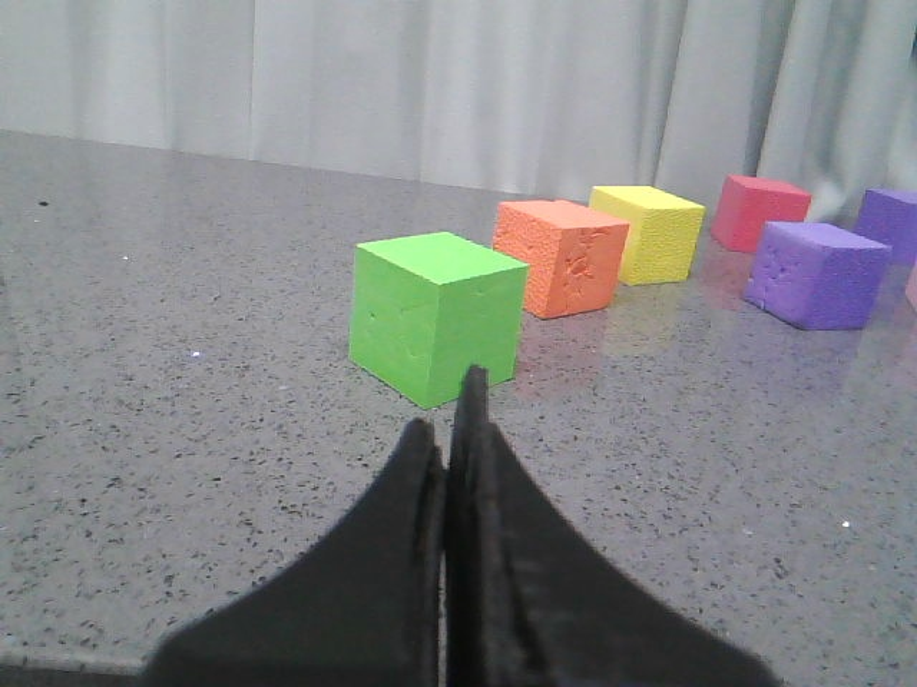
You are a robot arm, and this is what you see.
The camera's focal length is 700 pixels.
distance from camera to the green cube:
30.0 centimetres
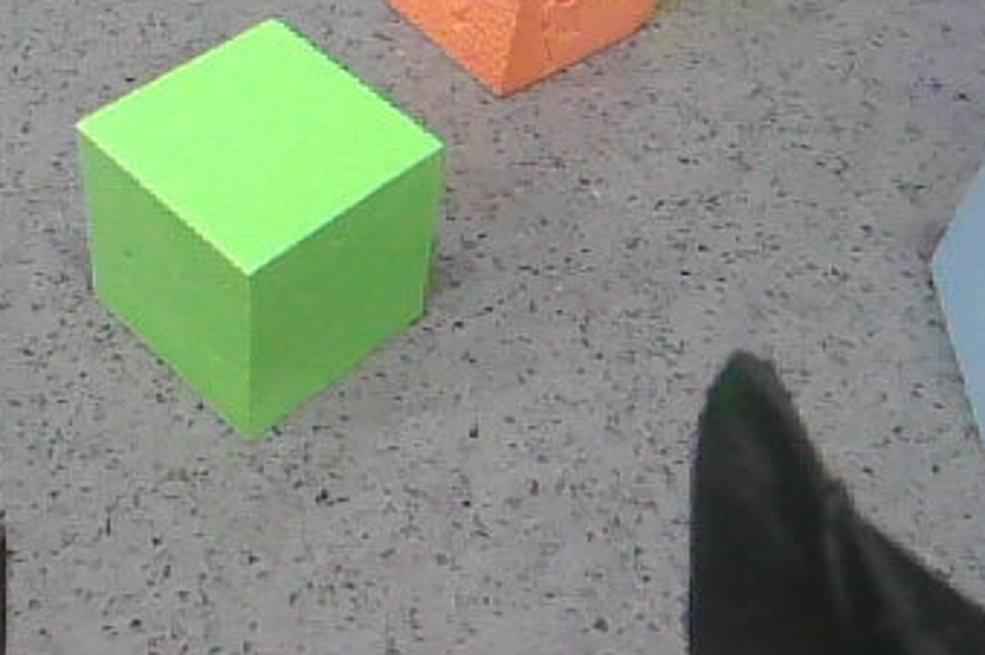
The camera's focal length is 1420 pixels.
distance from camera to the green cube:
30.8 centimetres
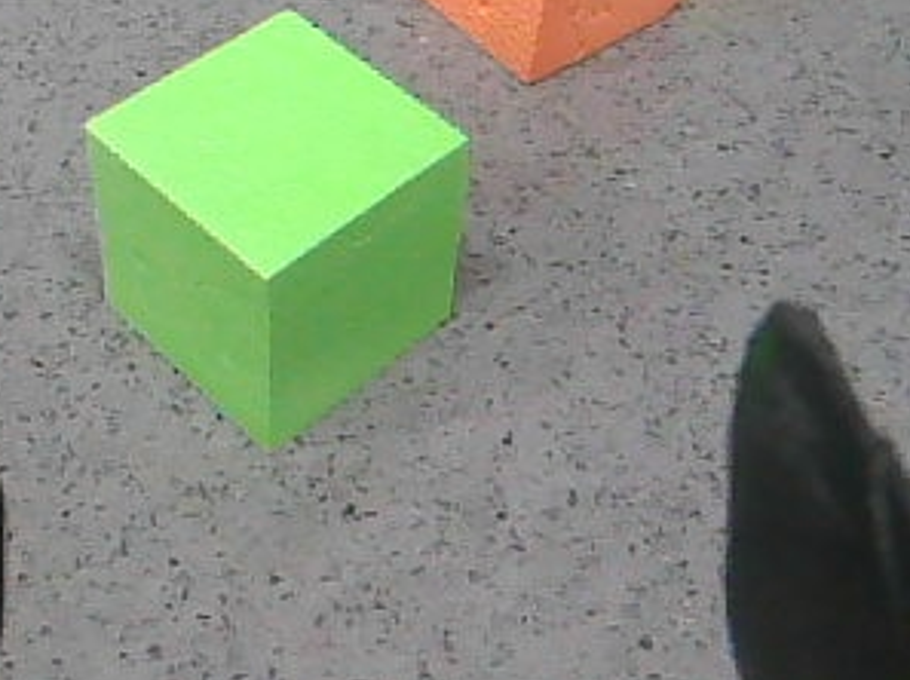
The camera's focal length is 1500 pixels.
distance from camera to the green cube:
31.2 centimetres
